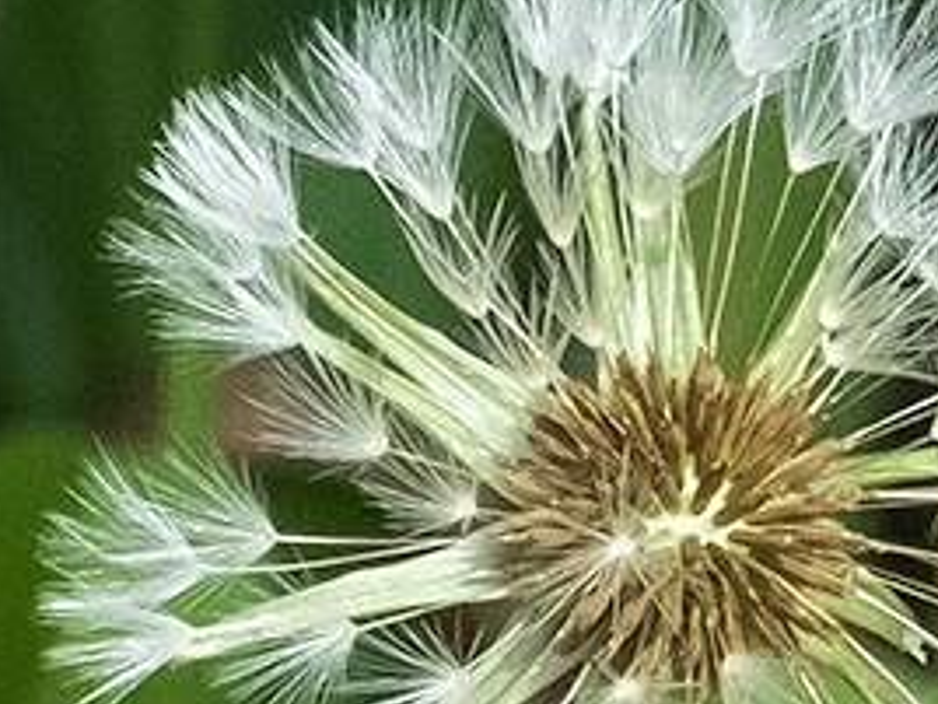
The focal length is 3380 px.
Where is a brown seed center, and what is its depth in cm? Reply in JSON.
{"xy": [677, 520], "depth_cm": 11.3}
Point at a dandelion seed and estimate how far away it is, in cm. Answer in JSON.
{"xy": [694, 520], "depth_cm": 11.3}
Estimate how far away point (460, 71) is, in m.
0.121
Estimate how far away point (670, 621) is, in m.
0.112
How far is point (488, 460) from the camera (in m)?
0.114
